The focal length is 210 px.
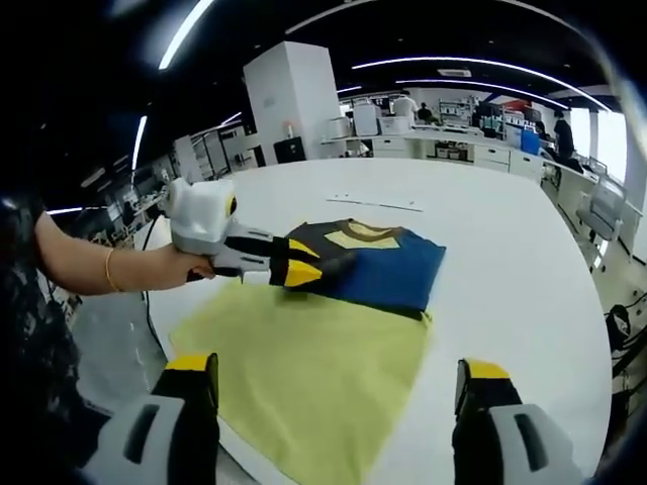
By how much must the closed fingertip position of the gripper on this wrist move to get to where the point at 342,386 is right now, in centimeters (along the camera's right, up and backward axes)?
(-0.2, -8.1, -7.2)

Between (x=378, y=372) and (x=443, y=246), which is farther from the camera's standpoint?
(x=443, y=246)

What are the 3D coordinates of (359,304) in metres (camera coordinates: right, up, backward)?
(0.035, -0.063, -0.288)

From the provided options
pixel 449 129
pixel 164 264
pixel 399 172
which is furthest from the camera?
pixel 449 129

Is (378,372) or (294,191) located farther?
(294,191)

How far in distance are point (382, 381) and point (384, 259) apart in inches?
8.11

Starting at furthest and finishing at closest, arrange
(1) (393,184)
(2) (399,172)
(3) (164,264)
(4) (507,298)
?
(2) (399,172), (1) (393,184), (4) (507,298), (3) (164,264)

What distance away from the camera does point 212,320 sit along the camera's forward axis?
0.304m

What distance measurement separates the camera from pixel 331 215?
54.1 centimetres

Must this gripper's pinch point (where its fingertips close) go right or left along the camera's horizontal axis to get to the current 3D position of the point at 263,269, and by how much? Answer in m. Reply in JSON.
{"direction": "left", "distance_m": 0.090}

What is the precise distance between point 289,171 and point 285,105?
81.59 inches

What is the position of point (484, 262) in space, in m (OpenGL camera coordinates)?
(0.262, -0.005, -0.304)

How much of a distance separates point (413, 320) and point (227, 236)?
25.9cm

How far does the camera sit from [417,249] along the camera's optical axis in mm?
360

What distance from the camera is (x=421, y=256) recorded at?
1.123 feet

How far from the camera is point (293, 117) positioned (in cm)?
241.5

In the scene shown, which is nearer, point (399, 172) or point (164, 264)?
point (164, 264)

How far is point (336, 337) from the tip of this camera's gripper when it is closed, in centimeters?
13.1

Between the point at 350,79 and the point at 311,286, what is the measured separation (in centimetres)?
668.3

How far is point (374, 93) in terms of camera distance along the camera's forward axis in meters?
4.842

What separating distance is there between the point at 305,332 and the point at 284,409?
106 millimetres

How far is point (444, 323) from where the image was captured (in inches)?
9.35

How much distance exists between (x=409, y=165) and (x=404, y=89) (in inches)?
253.38

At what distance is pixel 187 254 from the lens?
0.201 m

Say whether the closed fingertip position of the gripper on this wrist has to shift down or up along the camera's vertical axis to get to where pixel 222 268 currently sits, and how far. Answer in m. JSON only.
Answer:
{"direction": "up", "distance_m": 0.045}

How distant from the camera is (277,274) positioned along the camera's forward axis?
0.240m

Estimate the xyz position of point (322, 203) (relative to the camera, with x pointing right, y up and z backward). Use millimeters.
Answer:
(-32, 165, -619)
